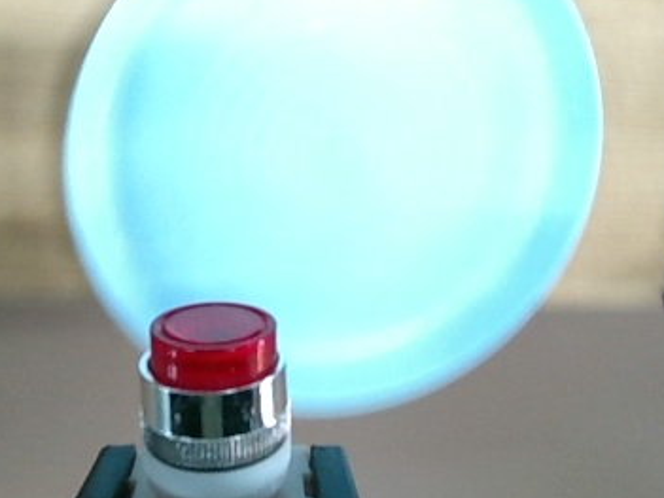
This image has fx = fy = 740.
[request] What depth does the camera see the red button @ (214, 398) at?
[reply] 13.8 cm
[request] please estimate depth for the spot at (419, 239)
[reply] 29.1 cm
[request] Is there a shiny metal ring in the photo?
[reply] Yes, there is a shiny metal ring near the bottom of the photo.
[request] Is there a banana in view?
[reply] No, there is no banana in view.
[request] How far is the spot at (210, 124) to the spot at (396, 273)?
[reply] 9.5 cm
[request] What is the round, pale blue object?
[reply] It looks like a plate or shallow dish.
